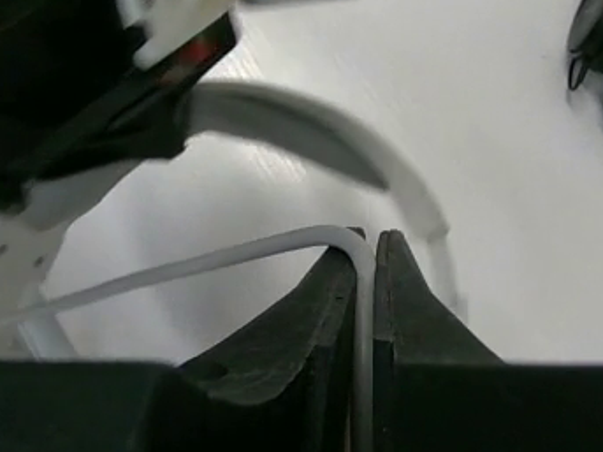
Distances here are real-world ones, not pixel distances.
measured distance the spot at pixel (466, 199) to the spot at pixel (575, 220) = 7.2 cm
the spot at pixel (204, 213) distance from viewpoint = 43.9 cm
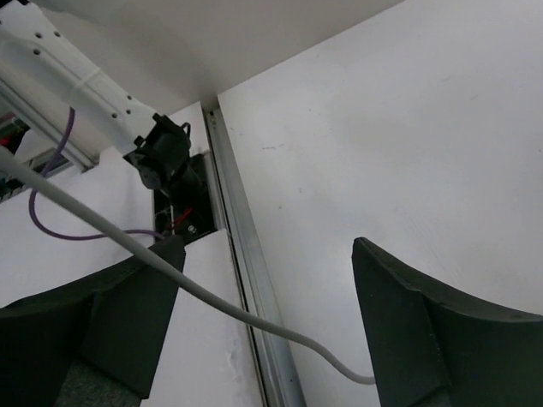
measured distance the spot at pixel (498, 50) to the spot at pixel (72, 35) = 75.4 cm
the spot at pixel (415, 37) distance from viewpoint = 63.2 cm
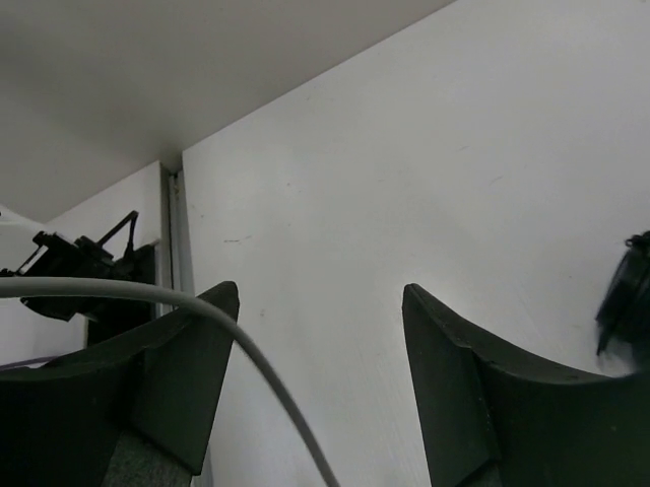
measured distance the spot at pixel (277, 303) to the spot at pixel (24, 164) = 51.3 cm
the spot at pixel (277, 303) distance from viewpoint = 44.6 cm
